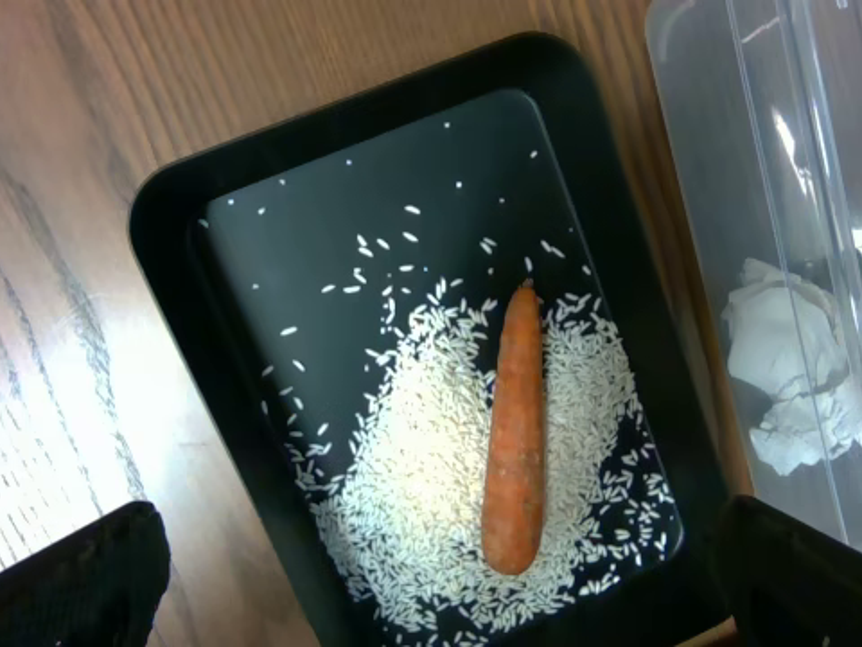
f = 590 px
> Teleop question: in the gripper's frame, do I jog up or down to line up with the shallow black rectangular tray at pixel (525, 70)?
Up
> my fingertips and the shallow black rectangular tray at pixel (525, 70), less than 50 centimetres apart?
Yes
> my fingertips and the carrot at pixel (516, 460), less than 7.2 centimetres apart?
No
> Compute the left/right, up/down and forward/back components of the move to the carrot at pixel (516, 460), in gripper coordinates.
Right: 3.6 centimetres / down: 9.4 centimetres / forward: 13.3 centimetres
